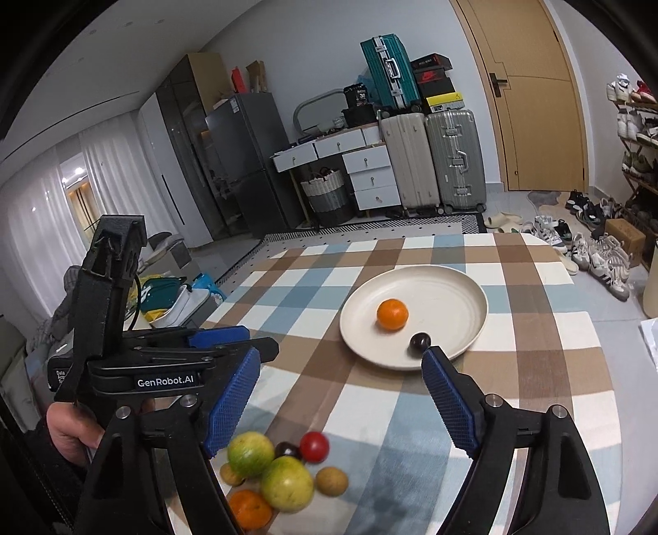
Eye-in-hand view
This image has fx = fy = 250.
The point at (155,180) lies at roughly 253 cm from the camera.
Measured from the camera, the point at (447,96) is 124 cm away.
The real-world distance between the point at (270,382) and the point at (447,96) is approximately 187 cm.
Comparing how far the point at (304,404) and the point at (270,382) are from the camera, the nearer is the point at (304,404).
The z-distance from the camera to the point at (232,197) is 238 cm.
In camera coordinates, the point at (397,404) has a depth of 23 cm.
